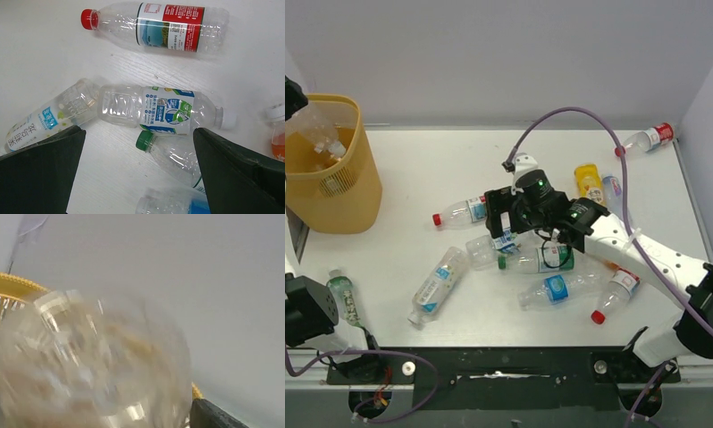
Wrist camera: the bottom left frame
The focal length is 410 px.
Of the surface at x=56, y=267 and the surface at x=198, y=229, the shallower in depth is the surface at x=198, y=229.
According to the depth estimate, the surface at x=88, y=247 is 54.2 cm from the camera.
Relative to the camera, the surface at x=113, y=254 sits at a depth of 54.1 cm.
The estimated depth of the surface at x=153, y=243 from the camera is 51.3 cm.
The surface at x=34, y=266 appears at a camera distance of 59.3 cm.
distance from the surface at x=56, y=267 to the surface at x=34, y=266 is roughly 3.5 cm
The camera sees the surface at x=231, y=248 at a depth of 49.1 cm.
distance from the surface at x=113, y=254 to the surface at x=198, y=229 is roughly 11.7 cm
